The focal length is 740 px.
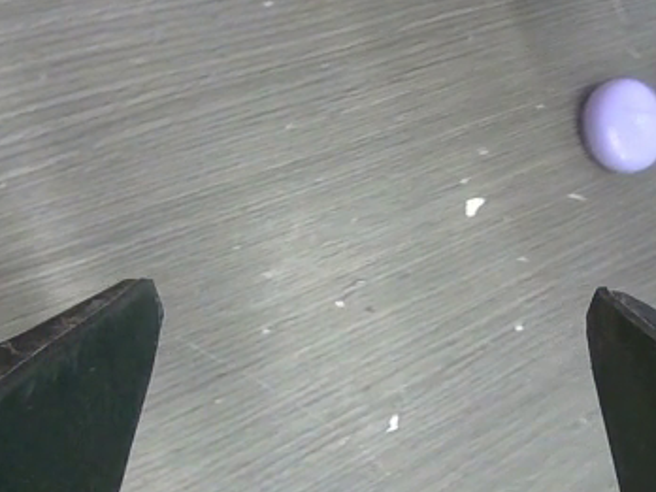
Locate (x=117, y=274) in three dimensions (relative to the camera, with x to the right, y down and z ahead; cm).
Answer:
(-7.8, 1.0, 28.3)

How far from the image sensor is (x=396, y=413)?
12.81 inches

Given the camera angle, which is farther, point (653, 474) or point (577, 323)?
point (577, 323)

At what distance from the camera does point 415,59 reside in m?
0.340

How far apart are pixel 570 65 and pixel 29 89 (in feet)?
0.855

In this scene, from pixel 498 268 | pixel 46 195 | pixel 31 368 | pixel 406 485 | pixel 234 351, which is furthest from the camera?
pixel 498 268

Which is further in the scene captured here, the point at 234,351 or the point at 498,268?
the point at 498,268

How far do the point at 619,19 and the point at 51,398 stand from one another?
0.381 metres

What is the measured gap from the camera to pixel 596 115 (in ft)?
1.195

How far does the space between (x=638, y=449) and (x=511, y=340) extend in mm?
237

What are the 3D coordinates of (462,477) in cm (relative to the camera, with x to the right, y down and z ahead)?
(6.2, 10.5, 33.6)

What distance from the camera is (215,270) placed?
11.72 inches

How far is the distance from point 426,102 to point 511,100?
5.0 cm

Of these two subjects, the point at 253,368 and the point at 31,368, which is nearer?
the point at 31,368

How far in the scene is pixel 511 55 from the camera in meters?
0.362

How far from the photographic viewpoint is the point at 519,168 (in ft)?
1.182

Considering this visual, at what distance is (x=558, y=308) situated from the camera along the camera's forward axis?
36.4 cm

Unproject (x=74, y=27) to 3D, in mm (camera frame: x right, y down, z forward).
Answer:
(-95, -83, 282)

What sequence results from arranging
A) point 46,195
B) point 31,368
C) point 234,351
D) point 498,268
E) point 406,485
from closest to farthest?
point 31,368, point 46,195, point 234,351, point 406,485, point 498,268

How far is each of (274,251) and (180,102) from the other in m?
0.071

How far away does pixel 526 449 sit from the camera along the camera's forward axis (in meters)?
0.351

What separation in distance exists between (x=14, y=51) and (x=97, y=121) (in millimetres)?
37

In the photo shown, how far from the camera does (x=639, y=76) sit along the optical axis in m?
0.397
